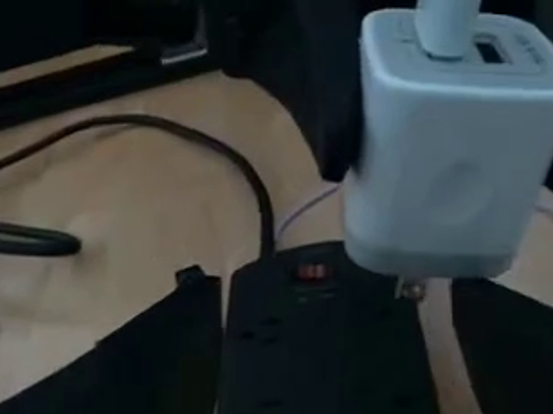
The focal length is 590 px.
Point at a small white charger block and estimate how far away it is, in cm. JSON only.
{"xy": [465, 117], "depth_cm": 8.7}
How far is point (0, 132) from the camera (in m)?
0.604
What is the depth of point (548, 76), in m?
0.087
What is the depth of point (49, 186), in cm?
49.6
